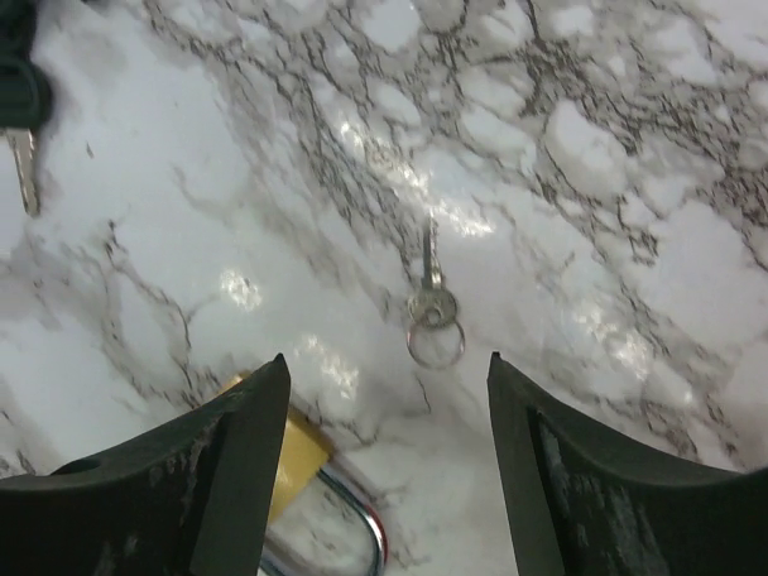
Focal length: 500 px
The brass padlock located at (307, 451) is located 0.07 m from the end effector's fingertips.
The key located at (27, 100) sits 0.19 m from the gripper's fingertips.
